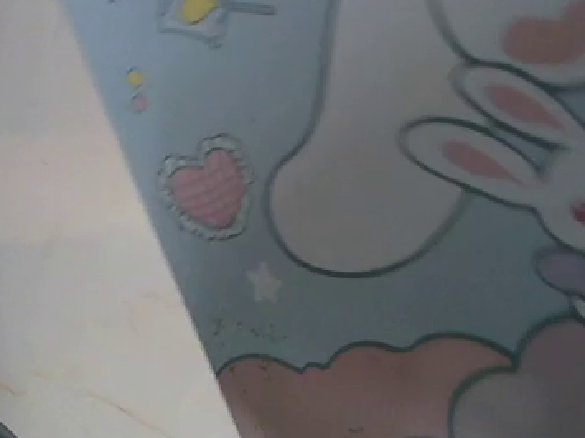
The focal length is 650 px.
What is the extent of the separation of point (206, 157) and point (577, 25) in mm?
55

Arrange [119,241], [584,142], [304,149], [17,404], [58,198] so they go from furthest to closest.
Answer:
[17,404], [58,198], [119,241], [304,149], [584,142]

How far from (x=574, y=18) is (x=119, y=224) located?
19.6 centimetres

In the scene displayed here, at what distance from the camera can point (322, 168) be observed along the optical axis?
0.282 feet

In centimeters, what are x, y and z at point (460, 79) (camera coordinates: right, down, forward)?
(1.9, -1.5, 7.2)

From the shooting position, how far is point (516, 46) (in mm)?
68

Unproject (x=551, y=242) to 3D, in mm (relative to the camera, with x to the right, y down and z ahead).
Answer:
(27, 2, 69)

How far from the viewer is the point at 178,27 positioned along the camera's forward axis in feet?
0.32

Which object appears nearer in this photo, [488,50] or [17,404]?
[488,50]

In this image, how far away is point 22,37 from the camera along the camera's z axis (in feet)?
0.86

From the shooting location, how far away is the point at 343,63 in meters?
0.08

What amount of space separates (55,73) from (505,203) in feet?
0.73

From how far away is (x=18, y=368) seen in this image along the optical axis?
0.973ft

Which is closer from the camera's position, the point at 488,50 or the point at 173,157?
the point at 488,50

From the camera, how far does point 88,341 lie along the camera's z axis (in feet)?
0.84

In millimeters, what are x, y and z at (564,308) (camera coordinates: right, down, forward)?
(29, 9, 70)

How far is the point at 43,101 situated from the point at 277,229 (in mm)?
199

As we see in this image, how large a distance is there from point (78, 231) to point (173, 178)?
0.534 ft

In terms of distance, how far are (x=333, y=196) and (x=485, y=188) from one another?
0.067 feet

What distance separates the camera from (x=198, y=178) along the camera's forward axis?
101 mm

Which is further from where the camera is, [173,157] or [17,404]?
[17,404]

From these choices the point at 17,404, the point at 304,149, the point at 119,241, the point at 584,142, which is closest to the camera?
the point at 584,142

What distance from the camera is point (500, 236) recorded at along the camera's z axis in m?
0.07
